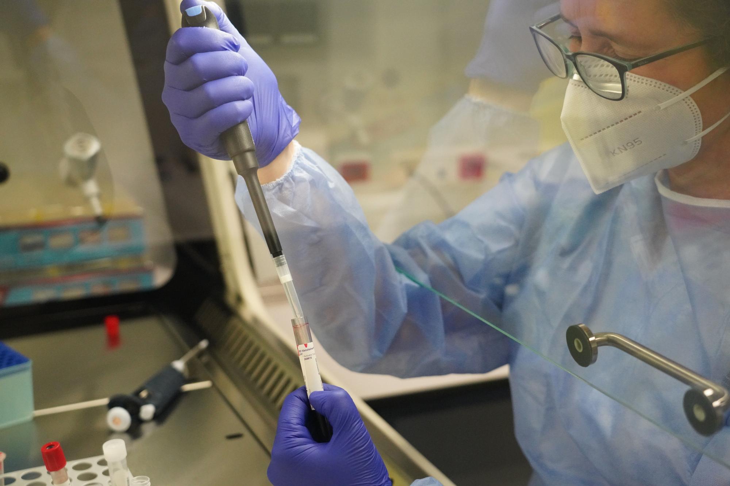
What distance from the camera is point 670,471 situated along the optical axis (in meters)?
0.64

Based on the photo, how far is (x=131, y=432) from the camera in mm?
904

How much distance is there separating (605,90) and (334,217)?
389 millimetres

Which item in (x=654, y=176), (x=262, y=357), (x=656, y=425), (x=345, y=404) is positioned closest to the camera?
(x=656, y=425)

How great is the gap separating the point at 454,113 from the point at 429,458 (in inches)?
23.3

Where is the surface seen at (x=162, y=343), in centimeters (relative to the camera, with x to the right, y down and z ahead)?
(-44, 22, 122)

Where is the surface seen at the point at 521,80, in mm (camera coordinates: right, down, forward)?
(243, -253, 865)

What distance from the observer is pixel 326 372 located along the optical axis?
103 centimetres

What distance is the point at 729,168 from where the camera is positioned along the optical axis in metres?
0.62

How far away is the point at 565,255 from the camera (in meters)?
0.78

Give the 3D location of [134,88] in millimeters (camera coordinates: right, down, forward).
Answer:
(-557, -374, 1343)

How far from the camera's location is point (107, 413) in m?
0.95

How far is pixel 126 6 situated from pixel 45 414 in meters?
0.88

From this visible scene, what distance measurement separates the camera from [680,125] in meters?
0.61

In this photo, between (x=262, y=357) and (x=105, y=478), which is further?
(x=262, y=357)

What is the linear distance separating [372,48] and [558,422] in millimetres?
1216

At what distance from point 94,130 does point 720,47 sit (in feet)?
4.17

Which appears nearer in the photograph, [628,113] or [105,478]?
[628,113]

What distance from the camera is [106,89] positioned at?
4.36 feet

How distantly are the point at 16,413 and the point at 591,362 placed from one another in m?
0.89

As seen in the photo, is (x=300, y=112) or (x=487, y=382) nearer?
(x=487, y=382)

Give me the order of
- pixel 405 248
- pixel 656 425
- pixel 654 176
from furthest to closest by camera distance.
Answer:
1. pixel 405 248
2. pixel 654 176
3. pixel 656 425

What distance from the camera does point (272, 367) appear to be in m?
1.07
